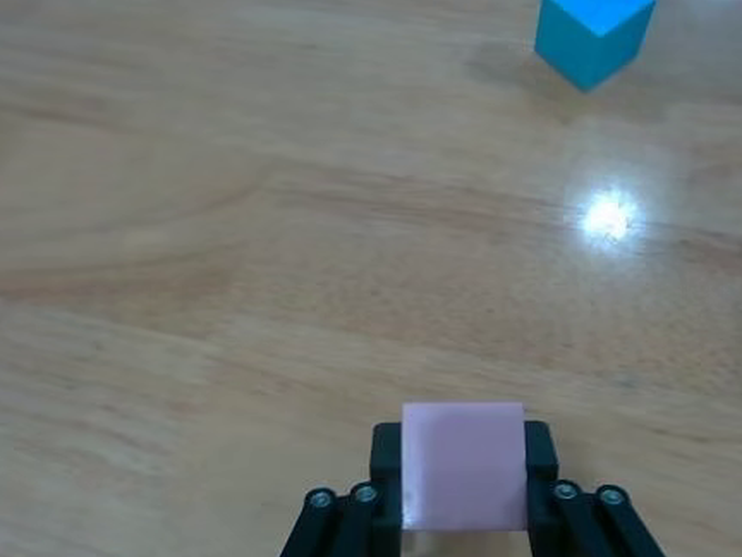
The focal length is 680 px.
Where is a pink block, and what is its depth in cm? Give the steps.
Location: (462, 447)
Edge pixels: (464, 403), (464, 528)
Size in the image = 528 - 403 = 125 px
Actual size: about 2.9 cm
Depth = focal length * actual size / size in the image = 680 * 2.9 / 125 = 15.8 cm
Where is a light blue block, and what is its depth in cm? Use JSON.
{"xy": [595, 12], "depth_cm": 24.3}
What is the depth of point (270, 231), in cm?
24.2
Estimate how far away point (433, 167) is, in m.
0.252
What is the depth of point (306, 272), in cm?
23.5
